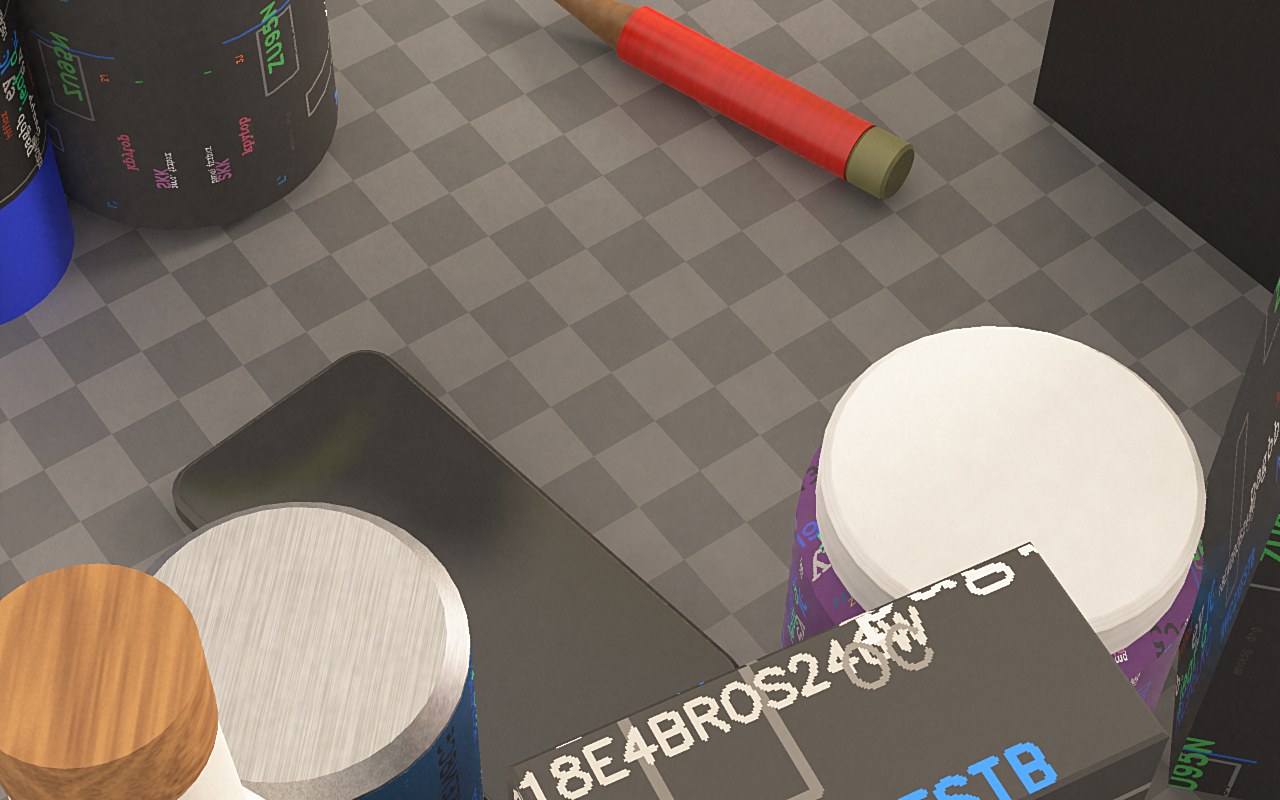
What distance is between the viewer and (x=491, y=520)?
0.583 m

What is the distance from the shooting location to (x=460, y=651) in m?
0.431

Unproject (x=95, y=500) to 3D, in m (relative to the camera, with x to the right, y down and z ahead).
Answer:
(-0.136, 0.025, 0.595)

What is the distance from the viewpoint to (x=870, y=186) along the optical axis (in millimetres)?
651

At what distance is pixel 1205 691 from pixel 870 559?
0.124 metres

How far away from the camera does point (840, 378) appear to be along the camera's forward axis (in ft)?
2.038

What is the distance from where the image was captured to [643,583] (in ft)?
1.879

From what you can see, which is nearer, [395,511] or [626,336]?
[395,511]

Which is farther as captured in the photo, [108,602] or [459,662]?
[459,662]

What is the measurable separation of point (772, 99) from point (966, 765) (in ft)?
1.108

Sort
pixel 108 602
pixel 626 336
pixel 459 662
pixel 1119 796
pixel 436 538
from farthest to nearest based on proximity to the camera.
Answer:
pixel 626 336
pixel 436 538
pixel 459 662
pixel 1119 796
pixel 108 602

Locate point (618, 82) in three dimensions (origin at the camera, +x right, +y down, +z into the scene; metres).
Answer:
(-0.006, -0.092, 0.685)

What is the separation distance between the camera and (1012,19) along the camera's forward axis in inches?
27.67

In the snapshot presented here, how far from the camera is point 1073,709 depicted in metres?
0.357

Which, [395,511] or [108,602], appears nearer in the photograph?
[108,602]

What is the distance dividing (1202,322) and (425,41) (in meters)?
0.237

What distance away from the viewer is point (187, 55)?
59.1 centimetres

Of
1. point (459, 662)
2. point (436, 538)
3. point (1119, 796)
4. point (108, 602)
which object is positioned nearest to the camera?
point (108, 602)

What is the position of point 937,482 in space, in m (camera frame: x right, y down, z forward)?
(0.055, 0.015, 0.439)

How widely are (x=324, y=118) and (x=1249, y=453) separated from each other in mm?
272

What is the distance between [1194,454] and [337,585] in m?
0.162

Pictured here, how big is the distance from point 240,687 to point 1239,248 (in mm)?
333

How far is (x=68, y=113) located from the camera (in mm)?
613
